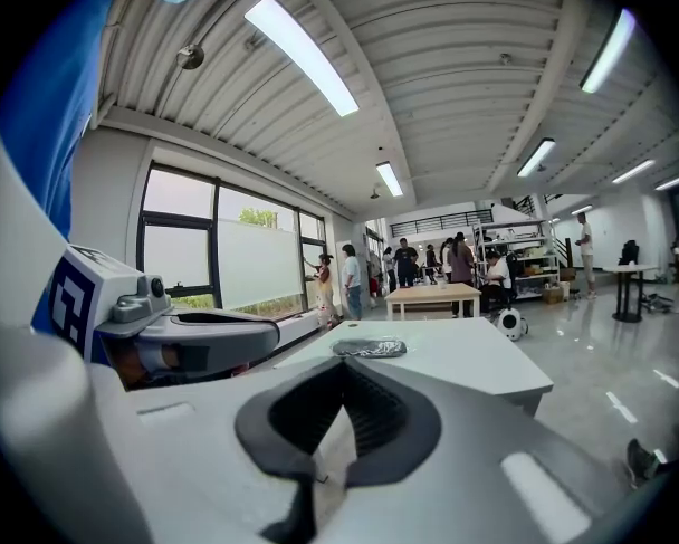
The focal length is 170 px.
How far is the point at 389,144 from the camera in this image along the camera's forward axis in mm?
2101

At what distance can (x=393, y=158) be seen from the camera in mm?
2431

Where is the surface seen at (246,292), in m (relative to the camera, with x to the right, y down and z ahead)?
(-1.410, 0.301, 2.358)

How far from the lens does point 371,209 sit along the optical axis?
185.03 inches

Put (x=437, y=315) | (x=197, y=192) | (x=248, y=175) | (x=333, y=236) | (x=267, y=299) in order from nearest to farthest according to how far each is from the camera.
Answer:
(x=197, y=192)
(x=248, y=175)
(x=267, y=299)
(x=437, y=315)
(x=333, y=236)

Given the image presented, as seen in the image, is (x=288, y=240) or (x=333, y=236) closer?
(x=288, y=240)

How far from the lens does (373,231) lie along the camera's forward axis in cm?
518.6

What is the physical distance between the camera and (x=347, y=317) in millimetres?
3938

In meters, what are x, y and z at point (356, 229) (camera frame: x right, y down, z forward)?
(0.535, -1.321, 5.115)

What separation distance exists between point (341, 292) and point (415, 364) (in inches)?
139.60

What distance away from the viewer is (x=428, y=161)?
2.480 meters

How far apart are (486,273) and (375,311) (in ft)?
9.133

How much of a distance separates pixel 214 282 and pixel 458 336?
8.066 ft

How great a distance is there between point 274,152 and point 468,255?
355.7 centimetres

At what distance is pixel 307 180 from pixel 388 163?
1.592 meters

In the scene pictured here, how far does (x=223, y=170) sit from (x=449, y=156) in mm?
3560

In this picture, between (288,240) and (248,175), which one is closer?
(248,175)

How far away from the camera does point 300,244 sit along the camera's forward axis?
3.460 m

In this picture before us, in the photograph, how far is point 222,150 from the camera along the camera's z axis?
162.2 centimetres

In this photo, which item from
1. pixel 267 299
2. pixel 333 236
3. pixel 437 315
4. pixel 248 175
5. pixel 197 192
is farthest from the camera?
pixel 333 236

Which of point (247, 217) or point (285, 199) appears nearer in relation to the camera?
point (247, 217)

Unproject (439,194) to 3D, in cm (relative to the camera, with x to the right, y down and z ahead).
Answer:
(262.8, -204.9, 381.6)

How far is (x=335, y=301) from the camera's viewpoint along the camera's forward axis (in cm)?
404.4
